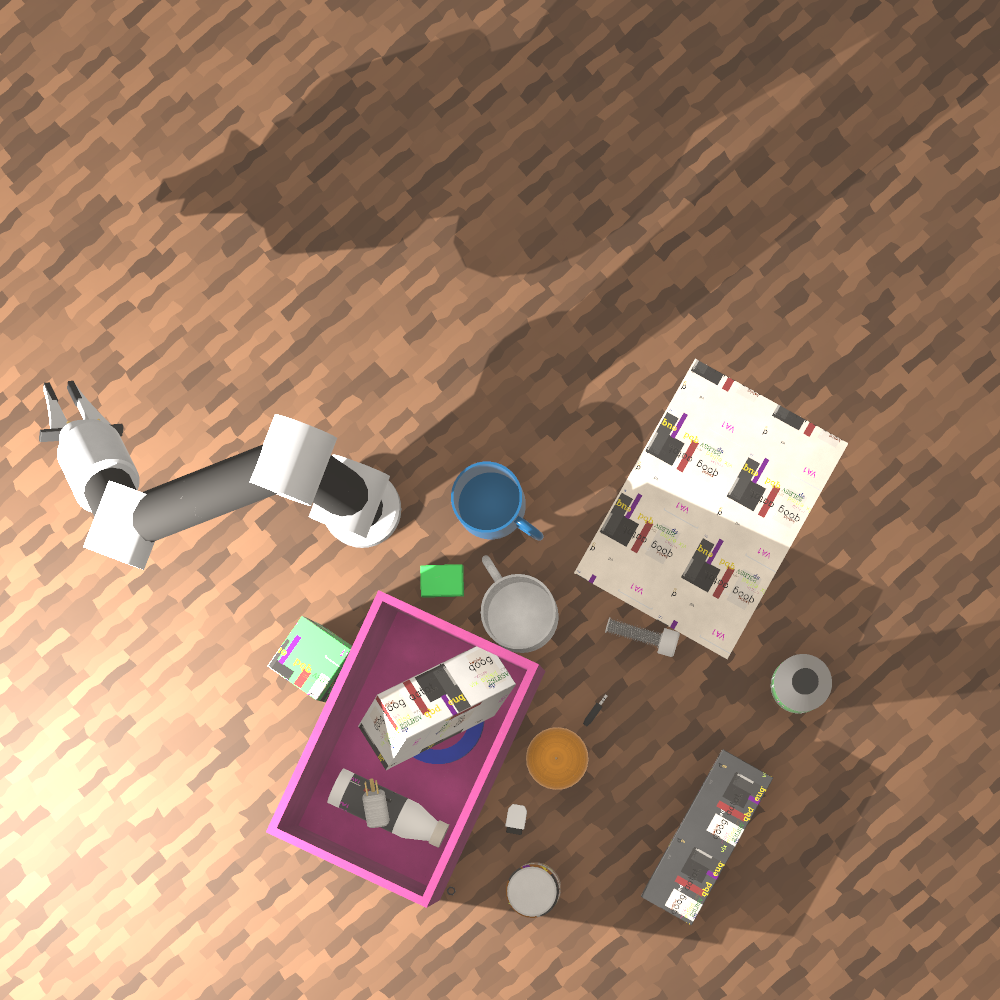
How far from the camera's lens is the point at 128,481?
338.0 cm

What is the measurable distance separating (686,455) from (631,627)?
21.9 centimetres

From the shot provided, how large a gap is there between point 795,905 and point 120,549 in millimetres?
936

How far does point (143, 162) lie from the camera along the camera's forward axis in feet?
12.419

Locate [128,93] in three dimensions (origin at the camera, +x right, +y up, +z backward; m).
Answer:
(-0.455, 0.498, -3.794)

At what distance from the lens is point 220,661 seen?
12.223 ft

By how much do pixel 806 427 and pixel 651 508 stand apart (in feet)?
0.688

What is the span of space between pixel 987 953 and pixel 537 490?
764mm

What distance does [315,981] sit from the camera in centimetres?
368.6

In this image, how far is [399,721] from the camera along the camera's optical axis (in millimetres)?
3528

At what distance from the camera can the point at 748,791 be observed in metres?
3.608

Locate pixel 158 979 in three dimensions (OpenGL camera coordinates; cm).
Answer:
(-40.7, -57.2, -369.5)

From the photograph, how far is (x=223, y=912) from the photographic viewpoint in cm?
369.8

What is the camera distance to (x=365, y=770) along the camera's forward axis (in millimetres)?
3702
